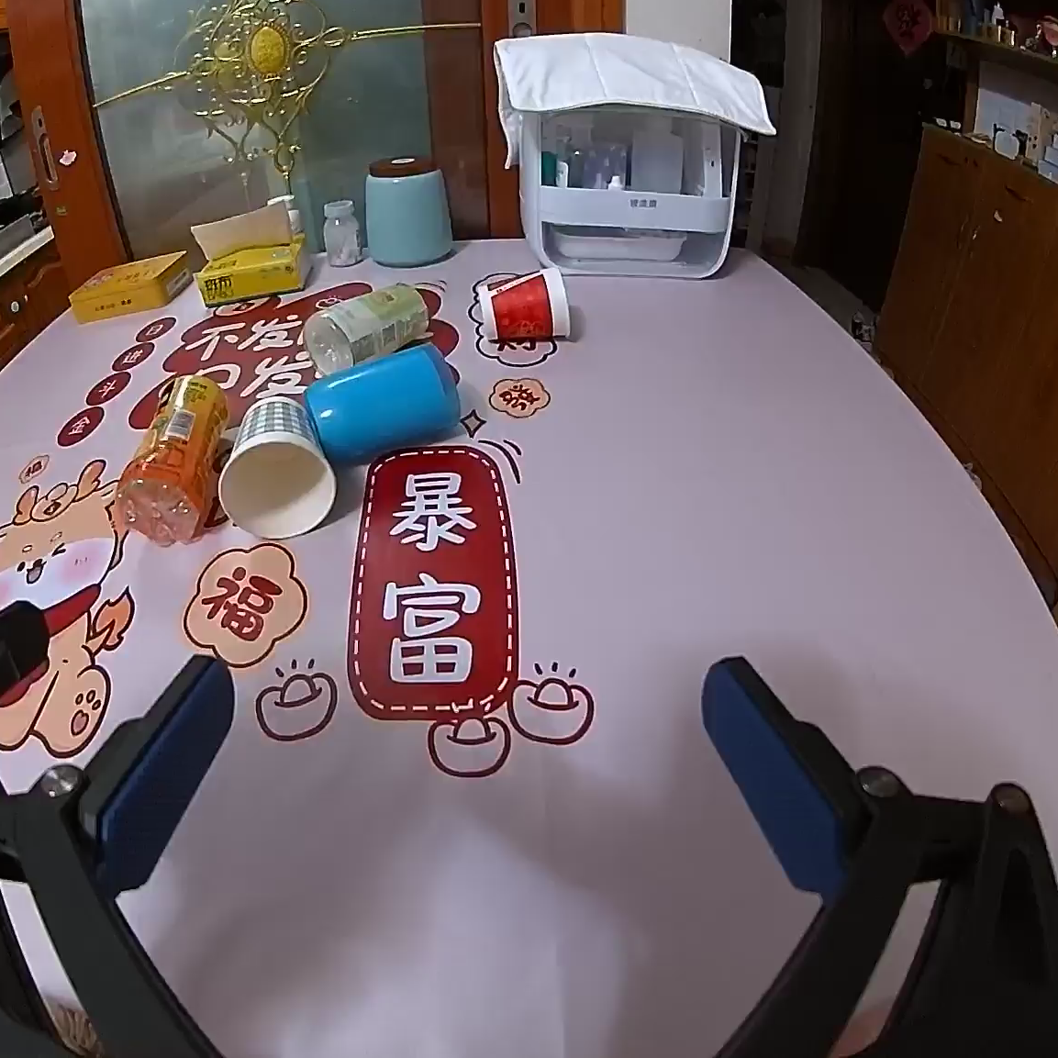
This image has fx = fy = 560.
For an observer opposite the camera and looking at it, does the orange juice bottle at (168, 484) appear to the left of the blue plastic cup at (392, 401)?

no

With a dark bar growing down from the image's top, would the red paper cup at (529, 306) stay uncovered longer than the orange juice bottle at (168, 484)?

no

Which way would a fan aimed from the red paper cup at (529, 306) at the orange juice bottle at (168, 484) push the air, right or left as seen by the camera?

left

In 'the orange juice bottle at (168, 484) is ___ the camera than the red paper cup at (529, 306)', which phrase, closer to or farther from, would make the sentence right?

closer to

